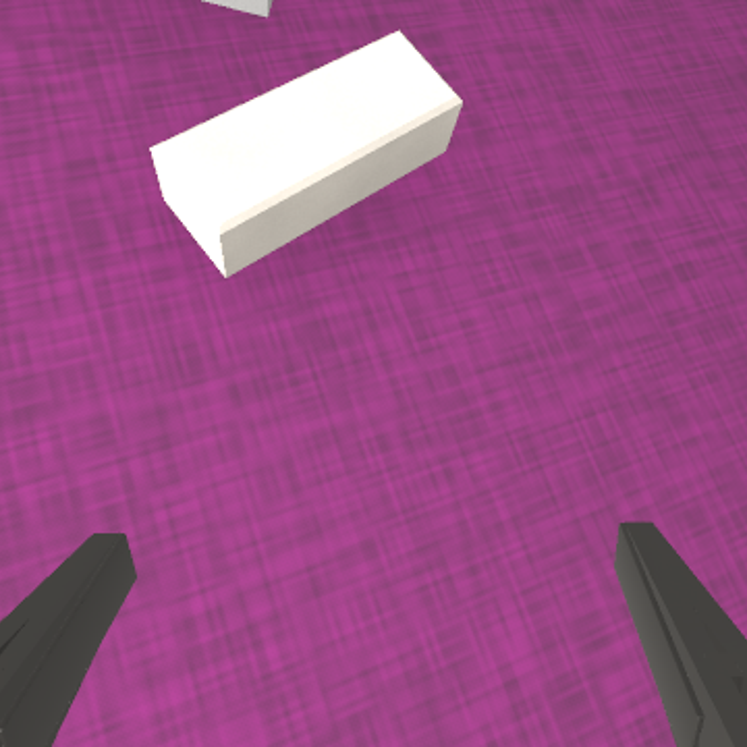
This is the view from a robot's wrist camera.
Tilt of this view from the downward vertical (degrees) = 21
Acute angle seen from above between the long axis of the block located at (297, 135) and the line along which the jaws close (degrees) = 39
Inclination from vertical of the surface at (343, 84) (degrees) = 90
